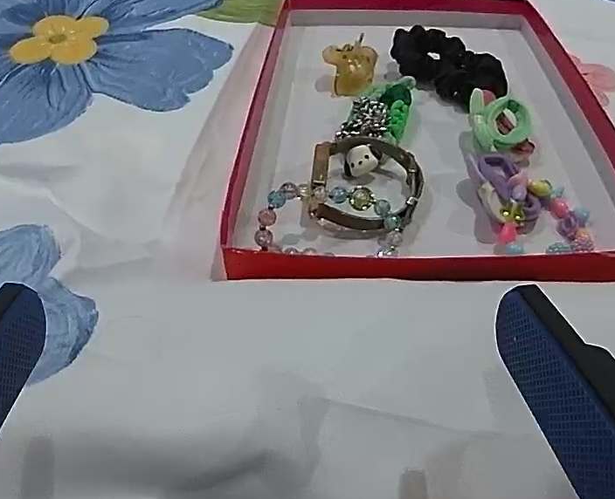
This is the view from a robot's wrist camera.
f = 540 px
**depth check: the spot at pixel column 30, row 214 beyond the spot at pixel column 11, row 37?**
No

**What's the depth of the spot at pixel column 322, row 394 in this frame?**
0.163 m.

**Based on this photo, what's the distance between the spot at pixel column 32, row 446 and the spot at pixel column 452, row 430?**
Close to 0.130 m.

